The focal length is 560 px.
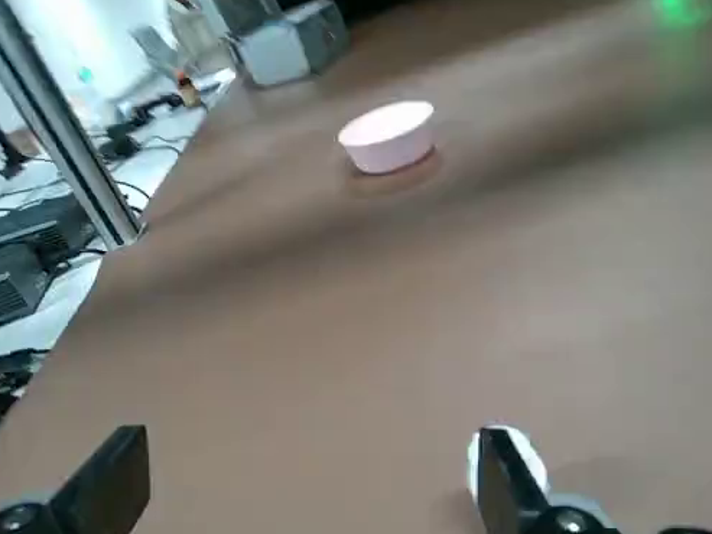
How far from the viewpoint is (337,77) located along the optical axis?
1175 mm

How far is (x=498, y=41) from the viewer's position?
38.73 inches

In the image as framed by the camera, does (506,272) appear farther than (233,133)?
No

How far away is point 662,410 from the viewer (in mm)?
294

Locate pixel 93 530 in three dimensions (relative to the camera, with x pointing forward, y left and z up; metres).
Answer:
(0.113, 0.053, -0.053)

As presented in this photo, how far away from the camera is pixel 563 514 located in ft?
0.323

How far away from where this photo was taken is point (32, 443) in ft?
1.494

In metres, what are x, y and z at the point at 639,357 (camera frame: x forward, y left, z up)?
(0.327, -0.164, -0.052)

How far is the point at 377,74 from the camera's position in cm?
108.2

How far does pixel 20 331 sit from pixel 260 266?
1.042 feet

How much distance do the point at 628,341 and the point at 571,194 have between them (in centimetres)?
19.2

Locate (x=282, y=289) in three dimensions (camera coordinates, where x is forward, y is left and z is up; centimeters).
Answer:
(52.6, 6.9, -2.1)

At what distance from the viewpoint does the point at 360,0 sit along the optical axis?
170.2cm

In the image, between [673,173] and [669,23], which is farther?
[669,23]

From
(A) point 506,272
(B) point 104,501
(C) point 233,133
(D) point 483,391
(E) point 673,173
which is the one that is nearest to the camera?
(B) point 104,501

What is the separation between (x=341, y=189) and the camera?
0.671 metres

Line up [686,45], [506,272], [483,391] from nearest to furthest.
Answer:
[483,391]
[506,272]
[686,45]

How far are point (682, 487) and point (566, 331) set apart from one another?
4.75 inches

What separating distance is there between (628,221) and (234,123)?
2.882ft

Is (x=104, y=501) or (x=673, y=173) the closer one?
(x=104, y=501)

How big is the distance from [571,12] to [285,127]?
1.797 ft

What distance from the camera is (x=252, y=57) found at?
1.288m

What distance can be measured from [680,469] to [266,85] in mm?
1243
